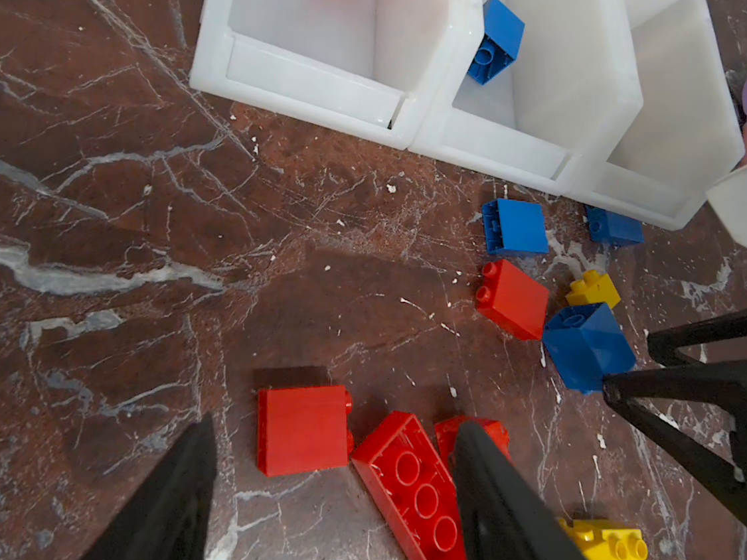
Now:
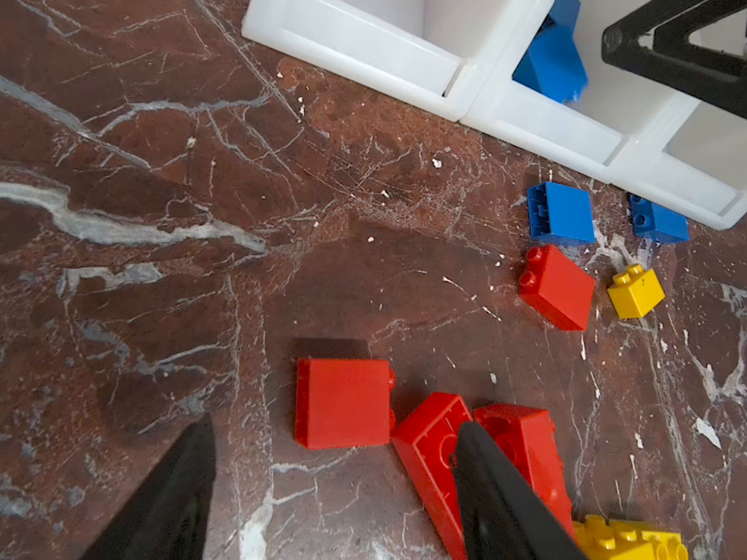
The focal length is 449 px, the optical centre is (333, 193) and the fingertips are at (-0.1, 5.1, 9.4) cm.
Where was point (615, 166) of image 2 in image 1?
[562, 180]
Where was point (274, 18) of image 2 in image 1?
[218, 70]
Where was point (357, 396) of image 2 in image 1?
[315, 421]
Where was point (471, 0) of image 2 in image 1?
[412, 34]
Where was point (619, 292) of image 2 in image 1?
[577, 299]
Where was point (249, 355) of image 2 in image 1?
[210, 390]
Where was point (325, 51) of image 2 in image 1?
[270, 95]
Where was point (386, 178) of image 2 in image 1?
[341, 208]
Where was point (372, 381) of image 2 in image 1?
[329, 405]
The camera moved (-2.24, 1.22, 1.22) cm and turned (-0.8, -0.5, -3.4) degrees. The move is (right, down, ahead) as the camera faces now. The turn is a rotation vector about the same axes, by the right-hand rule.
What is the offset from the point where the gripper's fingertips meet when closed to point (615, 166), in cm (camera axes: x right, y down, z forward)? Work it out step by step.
In image 1: (562, 180)
Lens distortion: small
Without the rotation = (562, 180) rotated by (0.8, 0.5, 3.4) degrees = (568, 187)
Parallax in x = 568 - 615 = -47 px
Pixels from centre = 568 - 333 = 235 px
Depth = (focal length * move right - pixels from centre * move ahead) / parallax = (449 * (-2.24) - 235 * 1.22) / (-47) = (-1005.76 - 286.7) / (-47) = -1292.46 / (-47) = 27.5 cm
Right of the camera ≈ 17.3 cm
Down from the camera ≈ -1.5 cm
Offset = (right, down, depth) - fingertips = (17.3, -1.5, 27.5) - (-0.1, 5.1, 9.4) = (17.4, -6.6, 18.1) cm
Between the fingers? no
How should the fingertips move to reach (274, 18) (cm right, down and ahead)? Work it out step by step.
In image 1: (218, 70)
Lens distortion: small
Without the rotation = (218, 70) rotated by (0.8, 0.5, 3.4) degrees = (229, 57)
Parallax in x = 229 - 274 = -45 px
Pixels from centre = 229 - 333 = -104 px
Depth = (focal length * move right - pixels from centre * move ahead) / parallax = (449 * (-2.24) - (-104) * 1.22) / (-45) = (-1005.76 - (-126.88)) / (-45) = -878.88 / (-45) = 19.5 cm
Right of the camera ≈ -2.6 cm
Down from the camera ≈ -7.1 cm
Offset = (right, down, depth) - fingertips = (-2.6, -7.1, 19.5) - (-0.1, 5.1, 9.4) = (-2.5, -12.2, 10.1) cm
Between the fingers? no
